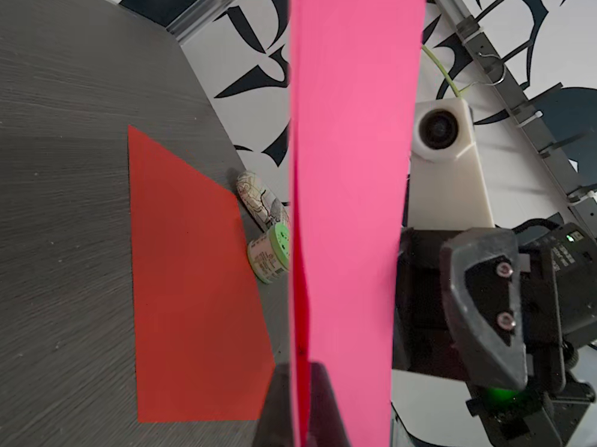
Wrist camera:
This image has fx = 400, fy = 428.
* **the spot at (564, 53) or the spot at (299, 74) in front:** the spot at (299, 74)
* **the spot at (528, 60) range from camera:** 65.5 cm
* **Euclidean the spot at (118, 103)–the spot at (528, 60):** 64.6 cm
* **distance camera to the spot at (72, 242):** 32.8 cm
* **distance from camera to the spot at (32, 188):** 31.3 cm
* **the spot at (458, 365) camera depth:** 19.3 cm
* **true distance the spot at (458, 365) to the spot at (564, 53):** 66.3 cm
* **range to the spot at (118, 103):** 48.1 cm
